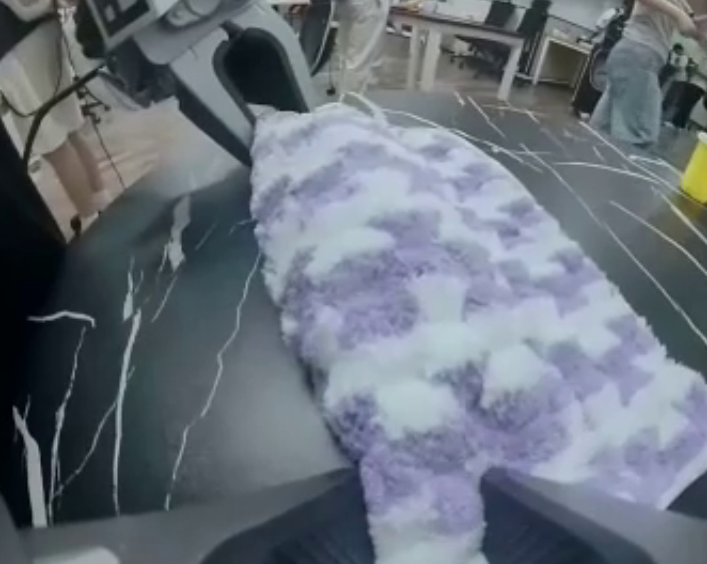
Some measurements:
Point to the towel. (451, 334)
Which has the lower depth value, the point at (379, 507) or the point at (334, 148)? the point at (379, 507)
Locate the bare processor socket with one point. not in view
